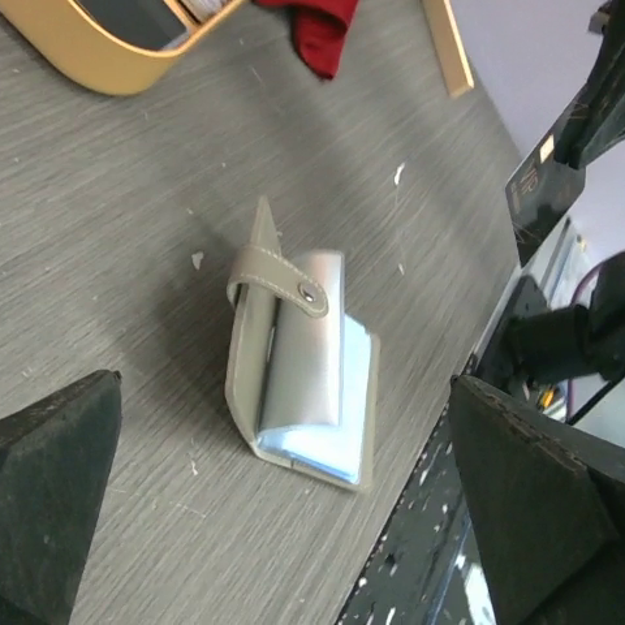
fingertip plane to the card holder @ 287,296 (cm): 7.0
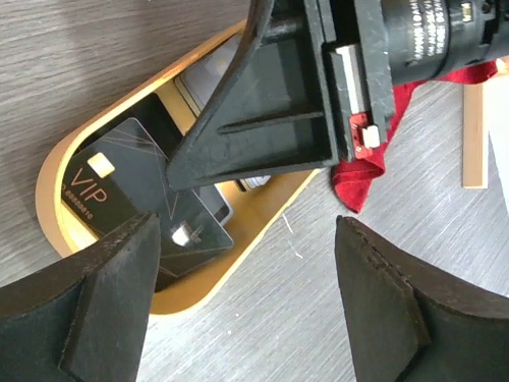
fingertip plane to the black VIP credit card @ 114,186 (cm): 4.7
